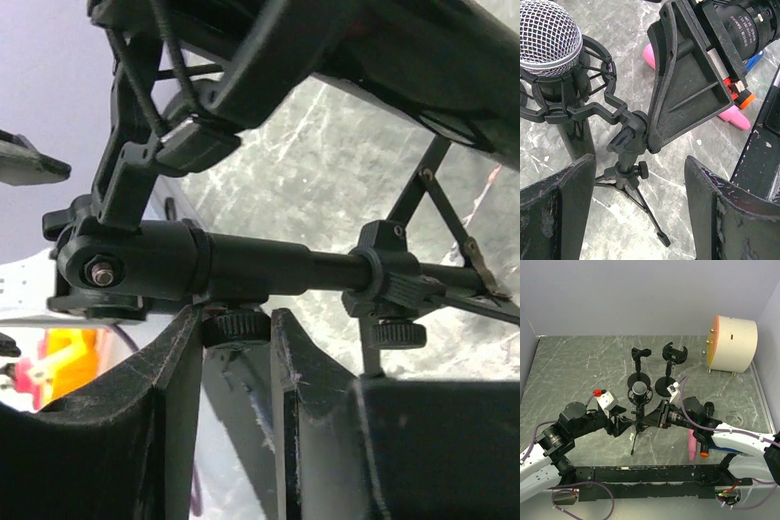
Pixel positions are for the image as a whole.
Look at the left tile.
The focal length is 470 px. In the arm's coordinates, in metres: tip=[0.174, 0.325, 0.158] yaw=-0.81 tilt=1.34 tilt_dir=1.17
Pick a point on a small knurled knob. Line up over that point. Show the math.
Small knurled knob: at (236, 325)
Where the gripper would land: (390, 325)
Gap right in the picture ~ 0.008 m (as if seen from straight overhead; perspective puts the point's pixel left of the landing spot)
Gap up in the picture ~ -0.003 m
Picture right, in the arm's axes = (cos(yaw), sin(yaw)) = (cos(-0.81), sin(-0.81)) = (0.689, -0.724)
Picture up, in the arm's axes = (-sin(yaw), cos(yaw)) = (0.724, 0.689)
Move = gap right * picture right + gap up * picture up = 0.008 * (0.689, -0.724) + (-0.003) * (0.724, 0.689) = (0.003, -0.008) m
Goal = tip + move = (0.174, 0.325) + (0.003, -0.008) = (0.177, 0.317) m
Length of the move = sqrt(0.003**2 + (-0.008)**2) = 0.009 m
Lined up before moving (within 0.02 m)? 0.009 < 0.02, so yes
